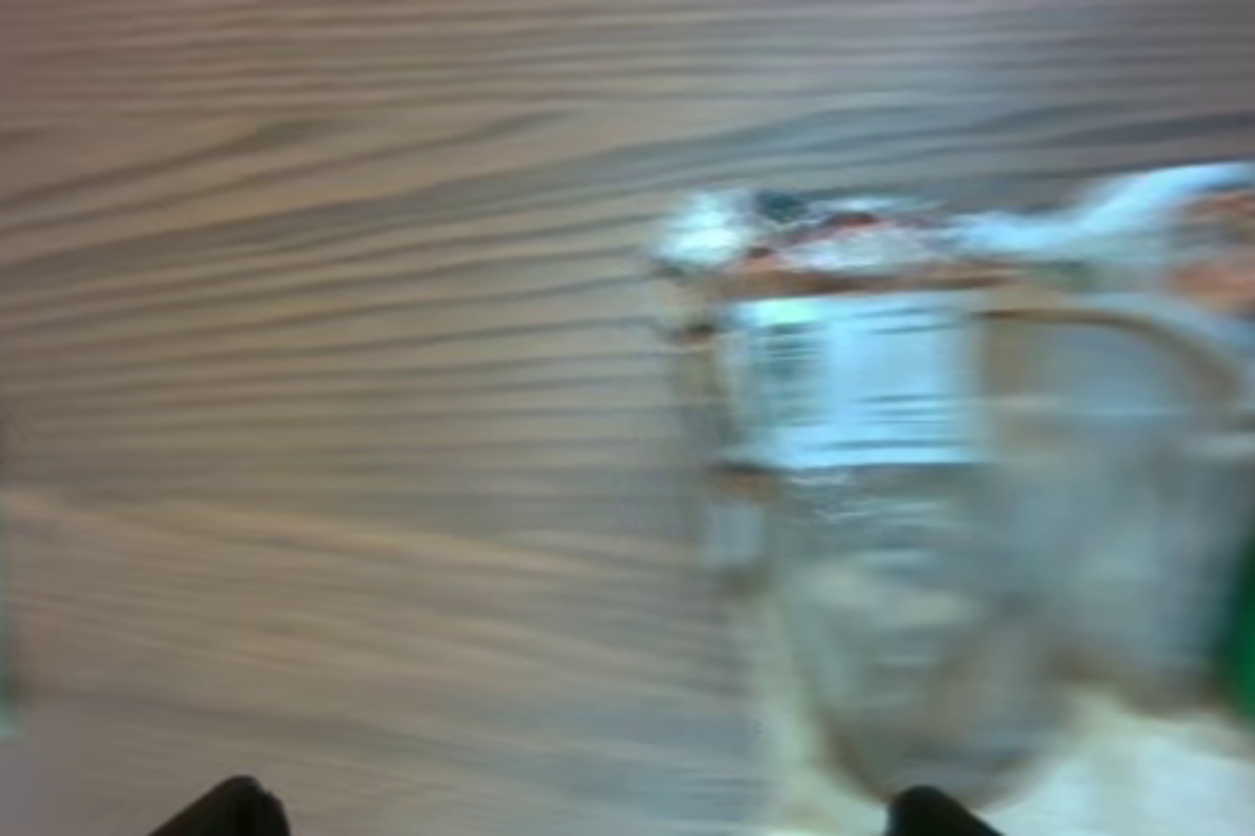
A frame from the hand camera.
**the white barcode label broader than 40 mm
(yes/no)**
yes

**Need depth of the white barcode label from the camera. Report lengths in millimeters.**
199 mm

